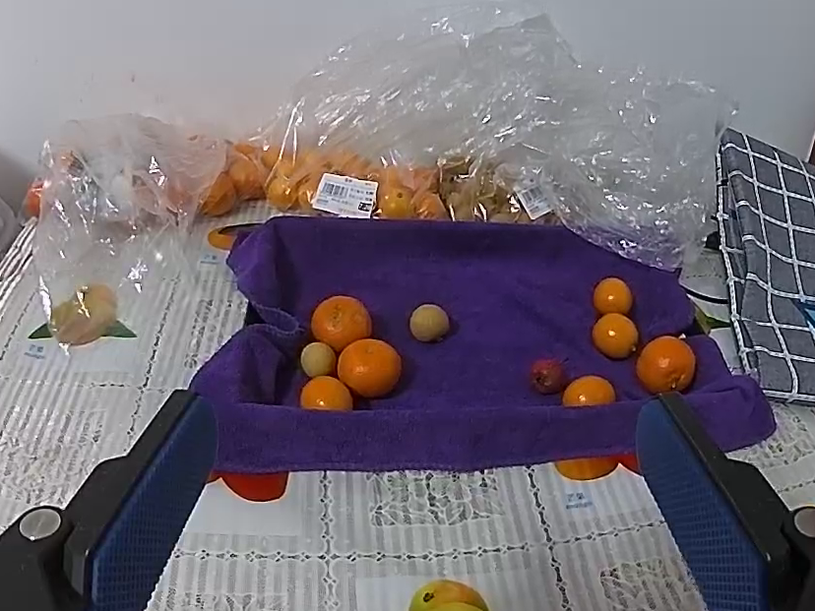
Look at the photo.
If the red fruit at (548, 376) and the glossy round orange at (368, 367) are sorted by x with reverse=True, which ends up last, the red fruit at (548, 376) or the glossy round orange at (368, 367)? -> the glossy round orange
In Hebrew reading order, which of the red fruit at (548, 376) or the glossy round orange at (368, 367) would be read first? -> the red fruit
